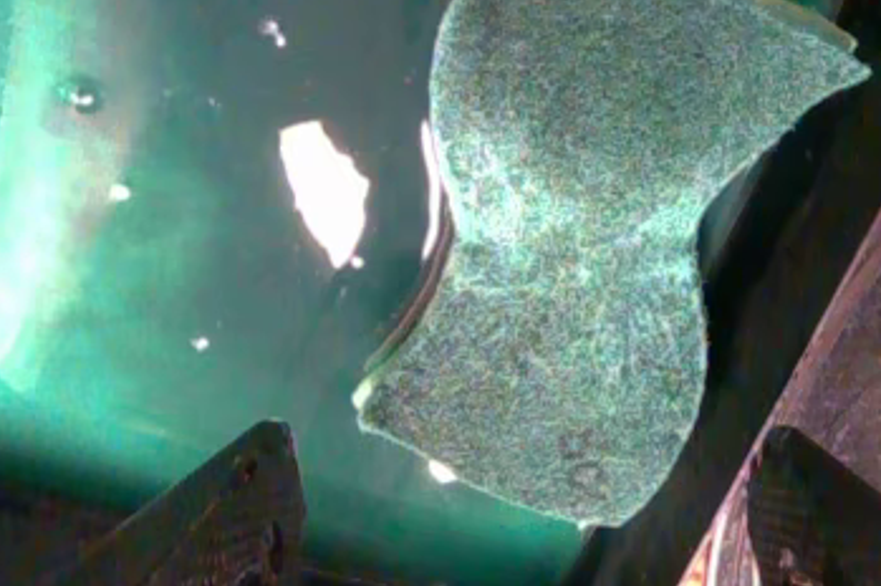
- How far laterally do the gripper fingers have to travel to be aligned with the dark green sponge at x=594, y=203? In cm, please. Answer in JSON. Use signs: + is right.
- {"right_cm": 1.3}
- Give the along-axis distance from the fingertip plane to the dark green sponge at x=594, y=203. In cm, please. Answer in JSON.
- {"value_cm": 6.4}
